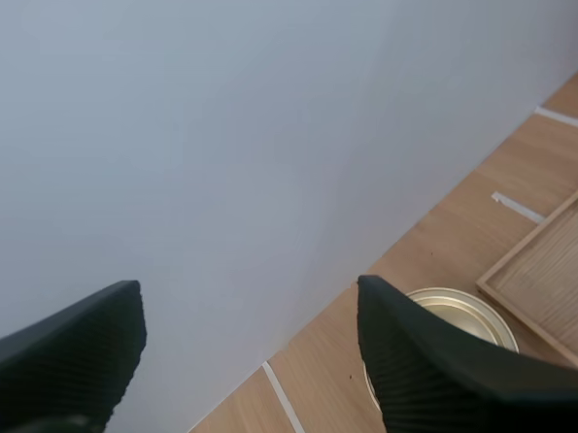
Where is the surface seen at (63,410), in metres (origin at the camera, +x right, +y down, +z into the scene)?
(-0.047, 0.040, 0.079)

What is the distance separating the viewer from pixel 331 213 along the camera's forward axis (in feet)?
1.685

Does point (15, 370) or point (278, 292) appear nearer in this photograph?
point (15, 370)

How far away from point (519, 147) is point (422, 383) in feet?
2.066

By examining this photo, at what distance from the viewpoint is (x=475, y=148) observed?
58.3 centimetres

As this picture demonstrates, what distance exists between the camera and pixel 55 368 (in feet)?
0.253

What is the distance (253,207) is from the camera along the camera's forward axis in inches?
17.70

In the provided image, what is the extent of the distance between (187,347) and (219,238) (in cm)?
17.6

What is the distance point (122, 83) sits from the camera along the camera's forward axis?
12.63 inches

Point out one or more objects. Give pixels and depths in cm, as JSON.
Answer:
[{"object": "lid", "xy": [459, 308], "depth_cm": 44.0}, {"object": "tray", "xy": [550, 279], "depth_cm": 45.8}]

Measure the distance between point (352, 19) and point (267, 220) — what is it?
0.243 m

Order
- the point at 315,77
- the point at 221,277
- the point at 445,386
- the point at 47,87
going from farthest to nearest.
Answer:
the point at 221,277 > the point at 315,77 > the point at 47,87 > the point at 445,386

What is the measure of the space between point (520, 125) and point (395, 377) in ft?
2.140

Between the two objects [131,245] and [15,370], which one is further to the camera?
[131,245]

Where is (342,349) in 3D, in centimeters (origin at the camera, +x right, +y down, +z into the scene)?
(8.0, 19.9, 56.8)

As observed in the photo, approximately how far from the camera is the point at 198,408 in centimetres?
60.3

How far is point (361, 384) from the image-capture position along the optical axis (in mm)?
524

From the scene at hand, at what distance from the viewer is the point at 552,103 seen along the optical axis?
59.1 cm
